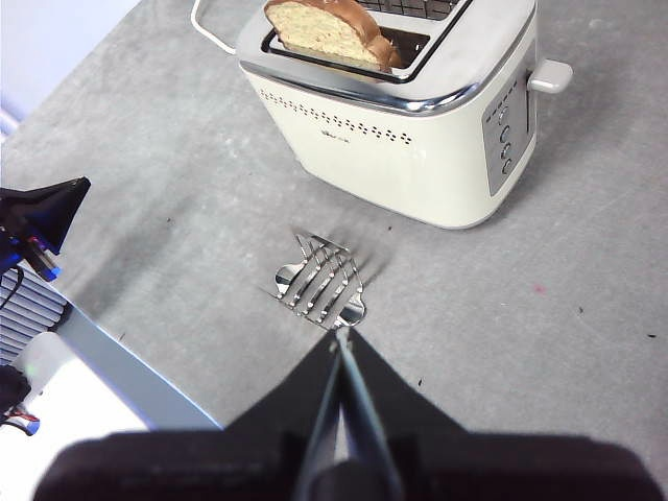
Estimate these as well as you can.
For the bread seen at 335,30, give the up-or-down offset from the gripper's boresight in the wrist image. Measure in centimeters.
=> 9.6 up
What distance along the pointing axis separates the jaws from the toaster seen at 428,138? Measure in centimeters. Just the number.
=> 24.7
gripper axis vs the toaster seen at 428,138: inside 3 centimetres? True or false?
=> false
Looking at the image, how far left or right of the fingertips is the bread seen at 335,30? Measure in centimeters.
=> 0.5 to the left
